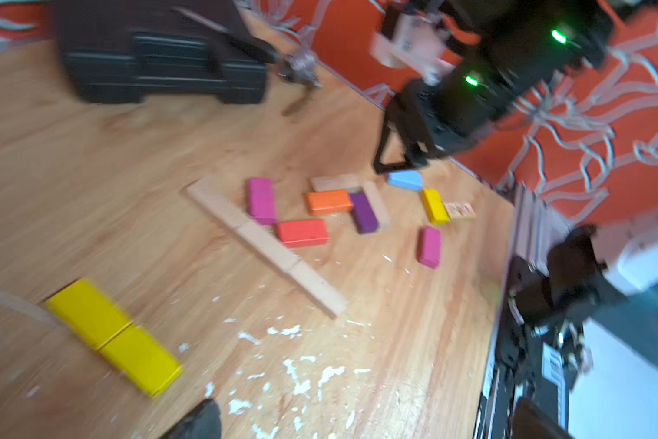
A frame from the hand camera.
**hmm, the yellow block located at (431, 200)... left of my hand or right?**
right

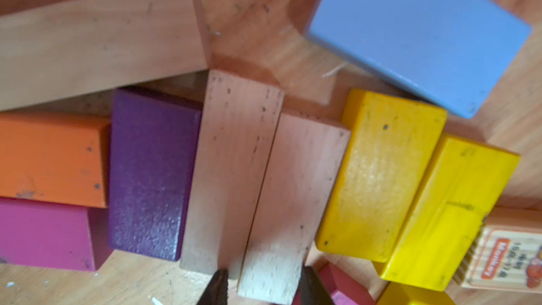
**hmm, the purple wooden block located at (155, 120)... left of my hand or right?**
left

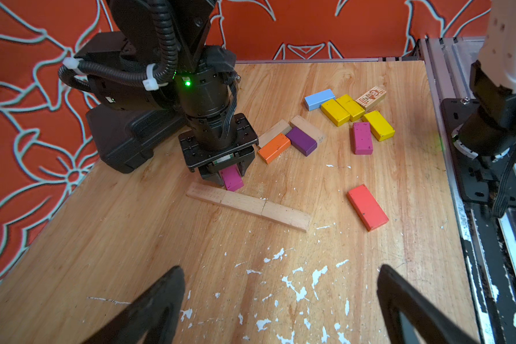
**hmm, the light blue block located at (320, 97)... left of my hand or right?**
right

